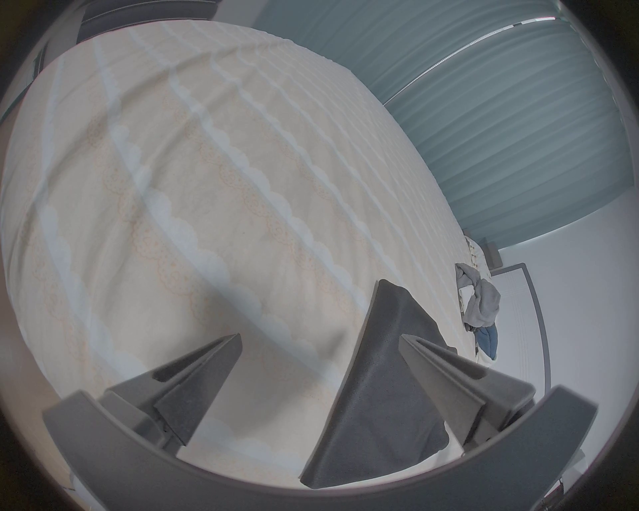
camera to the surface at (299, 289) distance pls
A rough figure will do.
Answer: ~13 centimetres
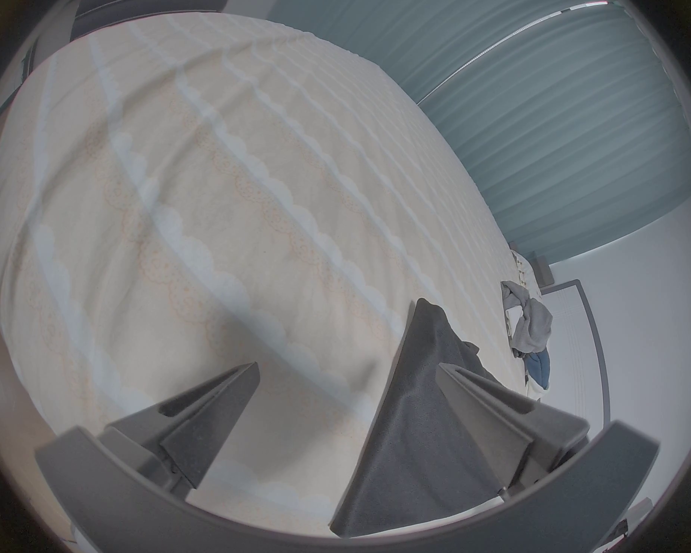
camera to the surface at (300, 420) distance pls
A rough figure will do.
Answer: ~10 centimetres
